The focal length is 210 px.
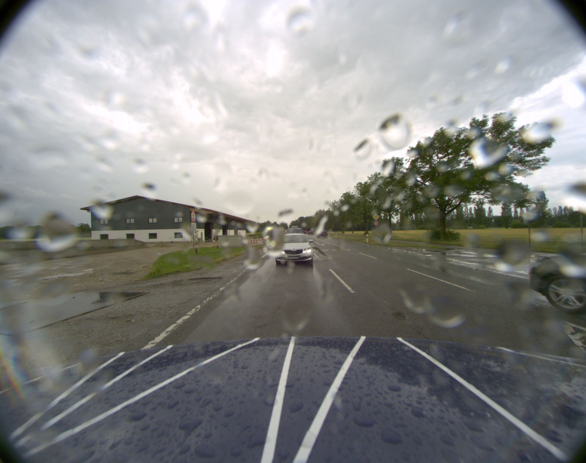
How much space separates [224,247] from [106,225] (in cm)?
3709

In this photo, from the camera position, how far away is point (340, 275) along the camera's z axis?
288 inches

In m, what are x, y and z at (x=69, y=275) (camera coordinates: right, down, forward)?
(-12.89, 2.37, 11.81)

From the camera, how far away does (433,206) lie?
78.1ft

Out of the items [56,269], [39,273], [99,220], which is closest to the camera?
[39,273]

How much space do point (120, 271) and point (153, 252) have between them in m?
13.3

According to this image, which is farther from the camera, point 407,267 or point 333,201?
point 333,201

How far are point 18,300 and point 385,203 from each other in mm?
38399

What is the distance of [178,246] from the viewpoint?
34.3 meters

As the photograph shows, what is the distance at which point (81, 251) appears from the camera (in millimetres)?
26879

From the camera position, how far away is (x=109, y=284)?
897cm

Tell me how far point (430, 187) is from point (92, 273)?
27293 mm

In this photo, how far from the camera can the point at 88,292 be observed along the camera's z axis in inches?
298

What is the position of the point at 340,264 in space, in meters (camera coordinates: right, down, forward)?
(2.18, 1.41, 9.62)

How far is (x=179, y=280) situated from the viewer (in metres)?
8.30

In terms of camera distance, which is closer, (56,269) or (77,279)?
(77,279)

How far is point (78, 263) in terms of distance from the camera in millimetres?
16466

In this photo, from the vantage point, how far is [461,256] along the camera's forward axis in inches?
502

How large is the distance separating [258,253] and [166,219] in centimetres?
3984

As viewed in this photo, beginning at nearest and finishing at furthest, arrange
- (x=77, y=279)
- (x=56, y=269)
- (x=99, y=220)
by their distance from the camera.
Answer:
1. (x=77, y=279)
2. (x=56, y=269)
3. (x=99, y=220)

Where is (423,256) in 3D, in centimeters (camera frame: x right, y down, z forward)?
(785, 139, 1247)

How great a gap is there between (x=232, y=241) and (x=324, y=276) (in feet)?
87.5

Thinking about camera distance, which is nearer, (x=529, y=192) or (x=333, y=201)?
(x=529, y=192)
